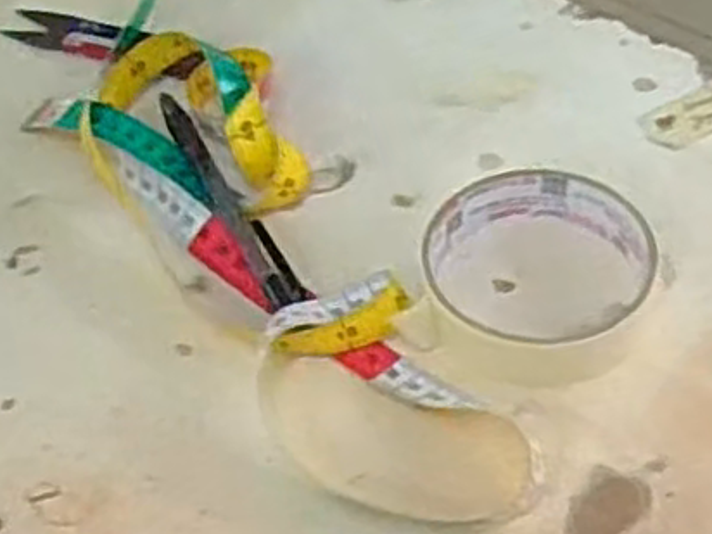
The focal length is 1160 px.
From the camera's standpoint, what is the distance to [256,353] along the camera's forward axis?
426 millimetres

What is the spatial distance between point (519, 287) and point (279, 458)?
0.366ft

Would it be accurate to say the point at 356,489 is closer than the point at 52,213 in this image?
Yes

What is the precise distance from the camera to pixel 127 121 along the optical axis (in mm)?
489

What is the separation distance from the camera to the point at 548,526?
1.229 feet

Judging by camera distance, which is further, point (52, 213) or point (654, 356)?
point (52, 213)

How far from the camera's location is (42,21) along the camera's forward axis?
56.6cm

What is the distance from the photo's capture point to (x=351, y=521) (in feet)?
1.253

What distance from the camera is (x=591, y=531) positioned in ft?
1.223

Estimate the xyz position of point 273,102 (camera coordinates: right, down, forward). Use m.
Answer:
(-0.036, -0.072, 0.505)

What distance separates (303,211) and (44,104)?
0.141 m

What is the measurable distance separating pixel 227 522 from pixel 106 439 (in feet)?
0.194

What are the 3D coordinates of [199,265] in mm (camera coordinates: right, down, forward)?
(-61, -1, 451)

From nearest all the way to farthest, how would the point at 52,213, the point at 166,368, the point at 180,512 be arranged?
1. the point at 180,512
2. the point at 166,368
3. the point at 52,213

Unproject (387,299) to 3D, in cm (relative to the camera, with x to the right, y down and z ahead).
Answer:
(1.1, 1.2, 41.9)

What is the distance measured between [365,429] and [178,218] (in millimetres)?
123

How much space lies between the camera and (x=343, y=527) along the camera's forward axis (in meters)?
0.381

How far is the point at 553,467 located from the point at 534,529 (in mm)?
23

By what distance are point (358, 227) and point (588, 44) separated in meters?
0.139

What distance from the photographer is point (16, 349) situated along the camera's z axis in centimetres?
44.1

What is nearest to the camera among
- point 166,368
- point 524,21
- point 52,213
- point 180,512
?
point 180,512

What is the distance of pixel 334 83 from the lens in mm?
512

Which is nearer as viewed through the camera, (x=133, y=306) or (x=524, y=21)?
(x=133, y=306)
